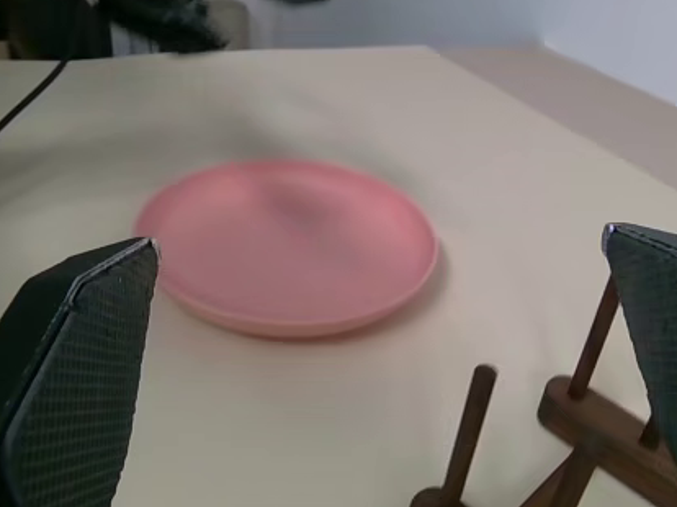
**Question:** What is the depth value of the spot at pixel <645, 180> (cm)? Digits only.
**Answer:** 54.0

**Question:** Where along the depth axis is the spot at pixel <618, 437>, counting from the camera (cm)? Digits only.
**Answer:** 27.9

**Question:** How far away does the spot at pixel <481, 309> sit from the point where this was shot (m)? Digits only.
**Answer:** 0.373

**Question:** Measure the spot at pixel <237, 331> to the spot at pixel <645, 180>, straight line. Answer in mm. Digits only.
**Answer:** 384

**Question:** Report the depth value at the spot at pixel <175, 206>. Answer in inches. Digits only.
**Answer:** 15.9

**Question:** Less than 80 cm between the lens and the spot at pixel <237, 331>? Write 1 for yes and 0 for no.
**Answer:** 1

